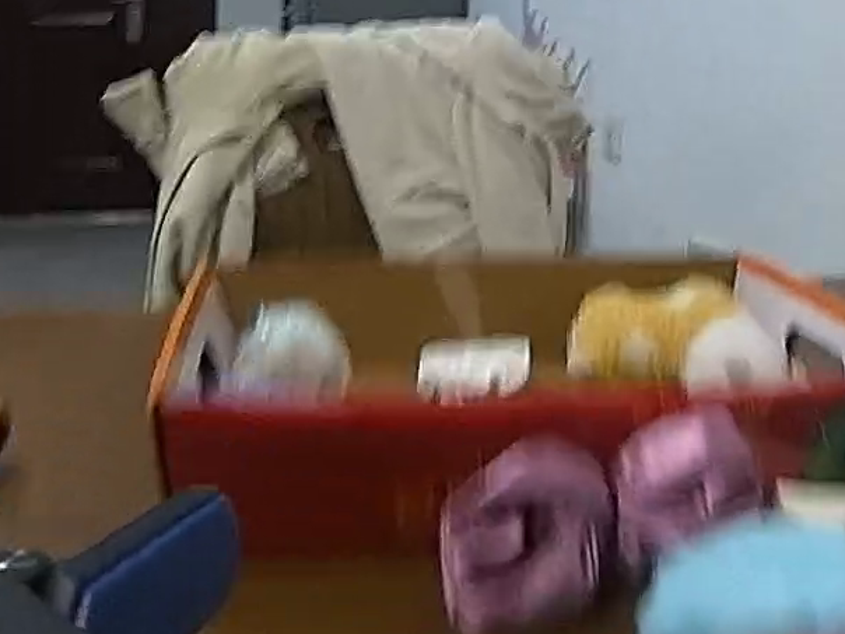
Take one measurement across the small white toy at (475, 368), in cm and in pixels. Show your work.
Physical span: about 6.4 cm
Edge pixels: (416, 374), (532, 364)
Apparent span = sqrt((532 - 416)^2 + (374 - 364)^2) = 116 px
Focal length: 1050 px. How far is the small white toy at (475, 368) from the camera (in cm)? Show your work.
Distance from the camera = focal length * physical span / apparent span = 1050 * 6.4 / 116 = 57.9 cm
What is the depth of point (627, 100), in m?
2.06
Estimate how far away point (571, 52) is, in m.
2.36
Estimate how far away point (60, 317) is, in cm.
66.9
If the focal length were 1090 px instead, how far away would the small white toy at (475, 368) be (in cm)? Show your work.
Distance from the camera = focal length * physical span / apparent span = 1090 * 6.4 / 116 = 60.1 cm
